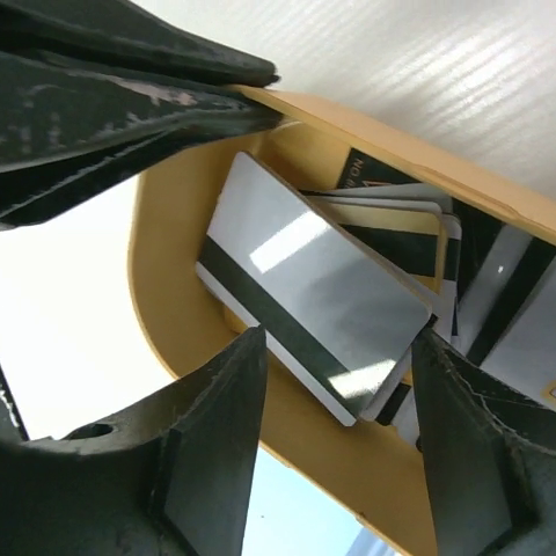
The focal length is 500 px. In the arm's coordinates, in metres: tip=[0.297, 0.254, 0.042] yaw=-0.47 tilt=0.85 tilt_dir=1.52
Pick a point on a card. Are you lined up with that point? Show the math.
Card: pixel (285, 269)
Where the gripper would land if lowered vertically: (341, 334)
Offset right in the image ≈ -0.019 m
Offset up in the image ≈ 0.018 m
Image right, in the arm's axes = (cos(yaw), sin(yaw)) = (cos(-0.47), sin(-0.47)) = (0.892, -0.453)
Image up, in the arm's axes = (-sin(yaw), cos(yaw)) = (0.453, 0.892)
Move = offset right × image right + offset up × image up = -0.019 × (0.892, -0.453) + 0.018 × (0.453, 0.892) = (-0.009, 0.025) m
Goal = tip + move = (0.297, 0.254) + (-0.009, 0.025) = (0.288, 0.279) m
Length of the move = √((-0.009)² + 0.025²) = 0.027 m
Lined up (within 0.02 m)? 0.027 ≥ 0.02, so no
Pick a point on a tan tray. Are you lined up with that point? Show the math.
Tan tray: pixel (357, 460)
Where the gripper would land if lowered vertically: (341, 334)
Offset right in the image ≈ 0.005 m
Offset up in the image ≈ -0.040 m
Image right, in the arm's axes = (cos(yaw), sin(yaw)) = (cos(-0.47), sin(-0.47)) = (0.892, -0.453)
Image up, in the arm's axes = (-sin(yaw), cos(yaw)) = (0.453, 0.892)
Move = offset right × image right + offset up × image up = 0.005 × (0.892, -0.453) + (-0.040) × (0.453, 0.892) = (-0.014, -0.038) m
Goal = tip + move = (0.297, 0.254) + (-0.014, -0.038) = (0.283, 0.216) m
Length of the move = √((-0.014)² + (-0.038)²) = 0.040 m
Lined up (within 0.02 m)? 0.040 ≥ 0.02, so no
